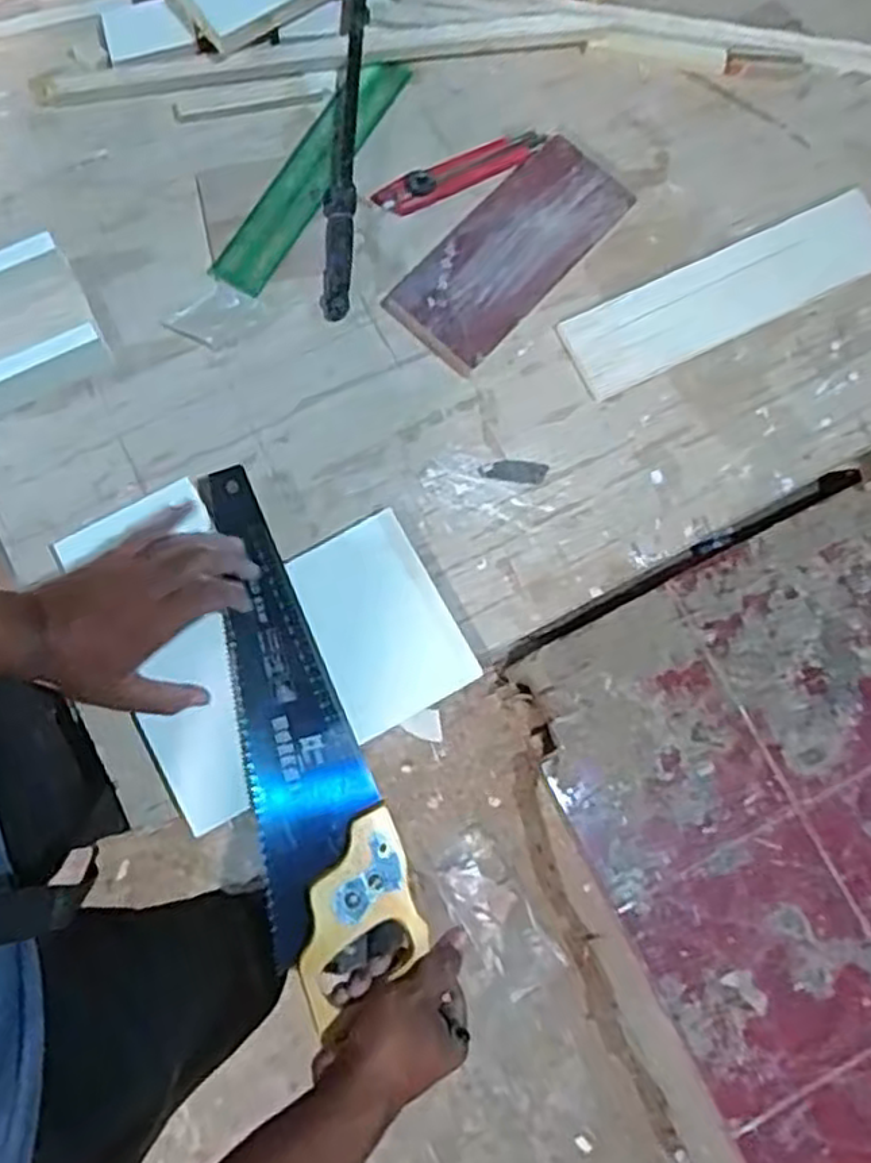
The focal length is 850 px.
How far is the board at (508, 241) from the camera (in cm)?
70.0
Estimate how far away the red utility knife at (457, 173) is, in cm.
71.7
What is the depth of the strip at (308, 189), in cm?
71.7
